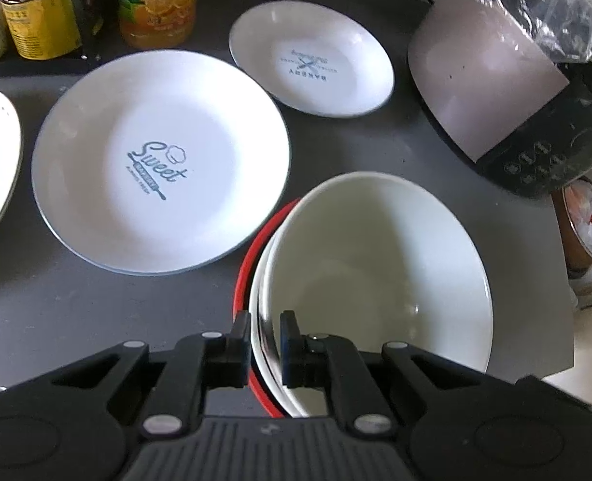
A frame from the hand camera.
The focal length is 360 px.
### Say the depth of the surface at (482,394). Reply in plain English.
That's 2.6 inches.

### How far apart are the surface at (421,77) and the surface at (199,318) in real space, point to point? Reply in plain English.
Just about 12.8 inches.

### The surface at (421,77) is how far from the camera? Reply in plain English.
Looks like 13.5 inches.

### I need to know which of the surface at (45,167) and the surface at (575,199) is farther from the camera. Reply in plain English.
The farther one is the surface at (575,199).

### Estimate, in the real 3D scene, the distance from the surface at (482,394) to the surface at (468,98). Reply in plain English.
Best guess: 12.3 inches.

